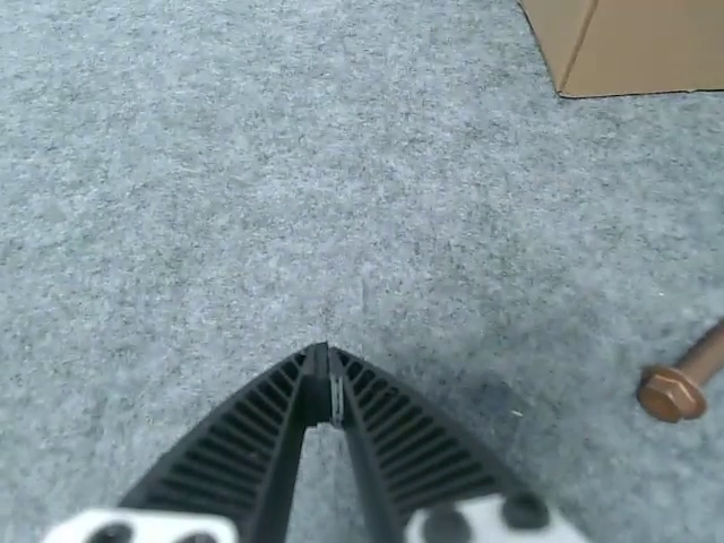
Need depth of the surface at (72, 255) from the camera. Tell me briefly. Estimated at 22 centimeters.
How much distance separates the camera from the surface at (65, 98)? Tell me briefly. Somewhere near 27 centimeters.
Is the surface at (317, 130) at less than 50 centimeters from the camera? True or false? true
How far is the surface at (28, 326) from me, looking through this camera? Tell me briefly. 20 centimeters.
